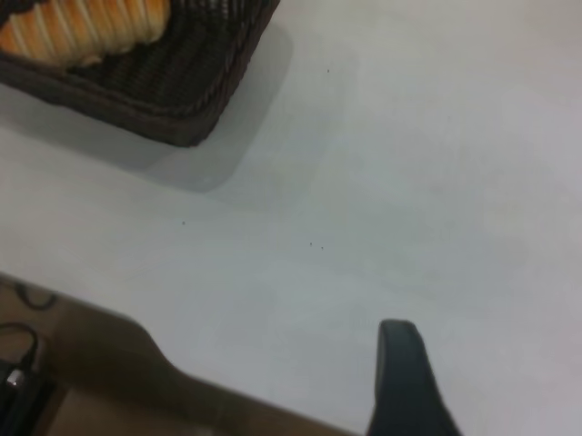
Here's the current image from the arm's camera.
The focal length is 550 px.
- the spot at 325,184 distance to camera (metres): 0.474
- the bread at 83,22 distance to camera (metres): 0.474
- the spot at 155,347 distance to camera (metres): 0.424
- the spot at 239,139 distance to camera (metres): 0.491
- the spot at 434,128 distance to camera (metres): 0.500
- the spot at 572,388 distance to camera (metres): 0.410
- the spot at 96,410-the spot at 576,362 closer to camera: spot at 576,362
